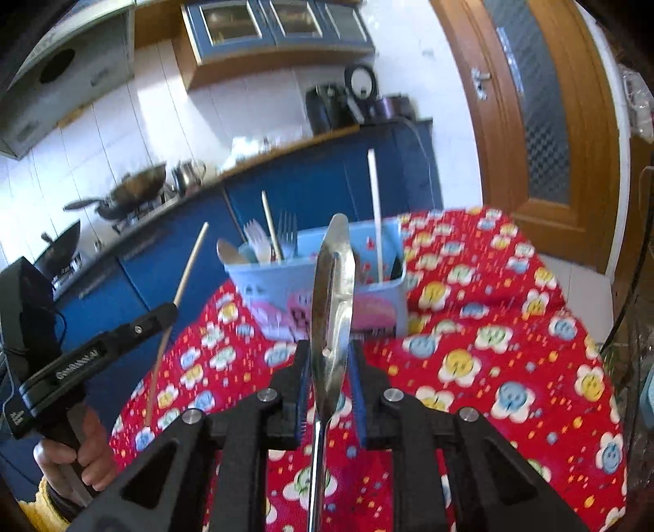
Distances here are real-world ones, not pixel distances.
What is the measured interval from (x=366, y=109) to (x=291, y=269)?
1348 mm

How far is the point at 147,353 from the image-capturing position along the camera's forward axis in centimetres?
62.5

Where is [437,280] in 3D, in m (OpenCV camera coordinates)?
(0.141, -0.004, 0.303)

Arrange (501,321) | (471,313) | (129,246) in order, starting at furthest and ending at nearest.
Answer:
(129,246)
(471,313)
(501,321)

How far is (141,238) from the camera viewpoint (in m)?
0.550

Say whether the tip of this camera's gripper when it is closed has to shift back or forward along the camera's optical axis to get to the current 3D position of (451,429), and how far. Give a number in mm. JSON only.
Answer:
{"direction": "back", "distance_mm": 67}

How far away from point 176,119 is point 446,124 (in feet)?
4.721

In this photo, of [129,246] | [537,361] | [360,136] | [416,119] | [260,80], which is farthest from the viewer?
[416,119]

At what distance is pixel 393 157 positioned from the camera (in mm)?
1071

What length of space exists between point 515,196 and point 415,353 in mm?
1335

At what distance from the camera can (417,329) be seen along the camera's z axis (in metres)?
0.278

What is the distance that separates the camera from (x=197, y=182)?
0.937m

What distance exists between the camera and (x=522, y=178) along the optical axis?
931 mm

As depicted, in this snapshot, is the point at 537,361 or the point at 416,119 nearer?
the point at 537,361

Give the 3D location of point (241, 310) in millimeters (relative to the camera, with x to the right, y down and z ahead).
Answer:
(-145, 45, 402)

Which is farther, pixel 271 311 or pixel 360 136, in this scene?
pixel 360 136

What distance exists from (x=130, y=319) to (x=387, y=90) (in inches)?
69.77

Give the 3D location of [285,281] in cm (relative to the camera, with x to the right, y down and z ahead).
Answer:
(-4.2, -0.3, 24.4)

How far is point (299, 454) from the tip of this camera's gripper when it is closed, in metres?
0.117

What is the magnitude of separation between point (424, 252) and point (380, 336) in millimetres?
176

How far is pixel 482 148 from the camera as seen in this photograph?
39.71 inches

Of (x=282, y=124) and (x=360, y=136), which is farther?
(x=282, y=124)

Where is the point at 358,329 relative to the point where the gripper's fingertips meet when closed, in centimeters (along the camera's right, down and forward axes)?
(3.1, 1.1, 13.1)

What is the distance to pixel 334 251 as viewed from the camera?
0.145 meters

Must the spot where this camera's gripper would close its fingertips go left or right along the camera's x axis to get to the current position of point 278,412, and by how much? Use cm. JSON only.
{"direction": "left", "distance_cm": 1.7}

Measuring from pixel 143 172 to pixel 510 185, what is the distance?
165.4cm

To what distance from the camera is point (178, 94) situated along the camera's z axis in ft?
2.596
